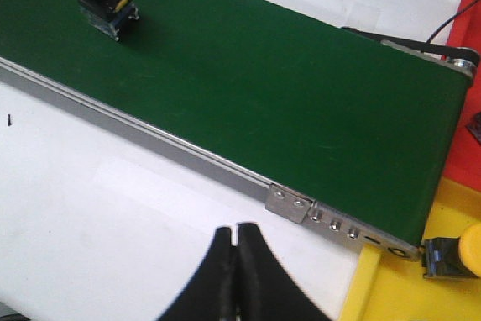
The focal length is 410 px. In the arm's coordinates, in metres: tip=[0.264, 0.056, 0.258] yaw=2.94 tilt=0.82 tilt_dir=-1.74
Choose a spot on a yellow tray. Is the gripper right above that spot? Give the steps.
Yellow tray: pixel (387, 307)
Going straight down, the gripper lands at: (251, 311)
Error right in the picture ~ 0.107 m
Error up in the picture ~ 0.006 m
Picture right, in the arm's axes = (cos(yaw), sin(yaw)) = (cos(2.94), sin(2.94)) = (-0.980, 0.200)
Picture up, in the arm's axes = (-sin(yaw), cos(yaw)) = (-0.200, -0.980)
Move = error right * picture right + error up * picture up = 0.107 * (-0.980, 0.200) + 0.006 * (-0.200, -0.980) = (-0.106, 0.016) m
Target = tip + move = (0.264, 0.056) + (-0.106, 0.016) = (0.158, 0.072) m
Length of the move = sqrt((-0.106)**2 + 0.016**2) = 0.107 m
Lined up (within 0.02 m)? 0.107 >= 0.02, so no
